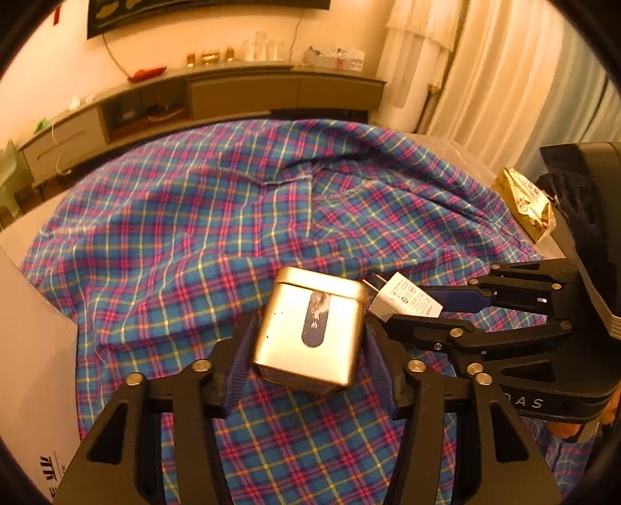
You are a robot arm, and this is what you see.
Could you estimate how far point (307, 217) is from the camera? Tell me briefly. The distance between the lens and point (307, 217) is 18.8cm.
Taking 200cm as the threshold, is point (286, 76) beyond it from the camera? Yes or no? no
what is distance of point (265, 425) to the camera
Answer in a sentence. Relative to the camera, point (265, 425) sits at a depth of 10.7cm.
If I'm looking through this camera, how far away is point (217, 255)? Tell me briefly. The distance from the camera to point (217, 255) is 13.7cm.
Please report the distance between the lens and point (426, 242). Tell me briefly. The scene depth at point (426, 242) is 21.0cm.
